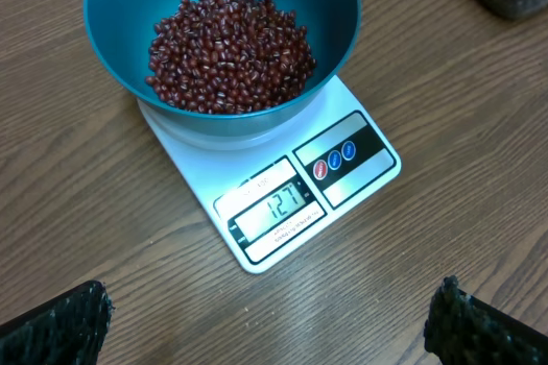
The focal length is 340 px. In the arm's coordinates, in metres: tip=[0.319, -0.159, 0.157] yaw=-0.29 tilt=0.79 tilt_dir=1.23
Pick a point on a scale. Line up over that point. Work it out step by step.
Scale: at (358, 164)
Where the gripper would land: (261, 299)
Error right in the picture ≈ 0.074 m
Error up in the picture ≈ 0.102 m
Picture right, in the arm's axes = (cos(yaw), sin(yaw)) = (cos(-0.29), sin(-0.29)) = (0.958, -0.286)
Picture up, in the arm's axes = (-sin(yaw), cos(yaw)) = (0.286, 0.958)
Move = error right * picture right + error up * picture up = 0.074 * (0.958, -0.286) + 0.102 * (0.286, 0.958) = (0.100, 0.077) m
Target = tip + move = (0.319, -0.159) + (0.100, 0.077) = (0.419, -0.082) m
Length of the move = sqrt(0.100^2 + 0.077^2) = 0.126 m
Lined up to begin with (within 0.02 m)? 0.126 >= 0.02, so no
